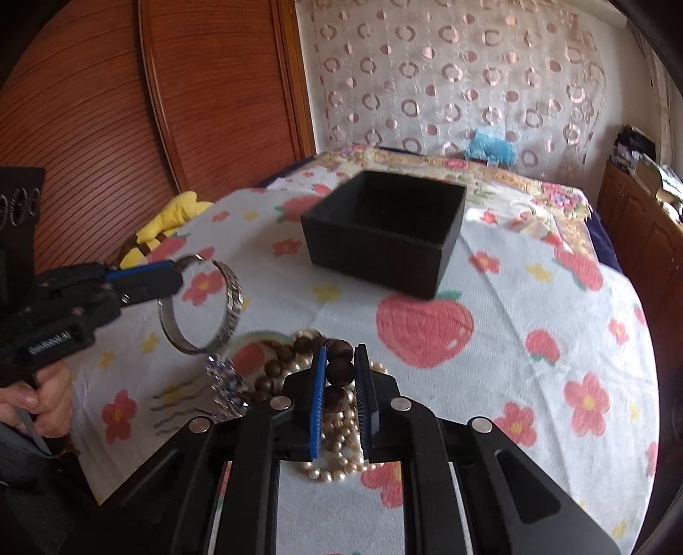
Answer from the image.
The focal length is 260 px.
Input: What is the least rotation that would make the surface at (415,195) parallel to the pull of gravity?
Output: About 21 deg.
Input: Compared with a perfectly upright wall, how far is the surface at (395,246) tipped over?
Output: About 1 deg.
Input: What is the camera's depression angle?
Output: About 42 deg.
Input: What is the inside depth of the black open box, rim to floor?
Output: About 1.9 inches.
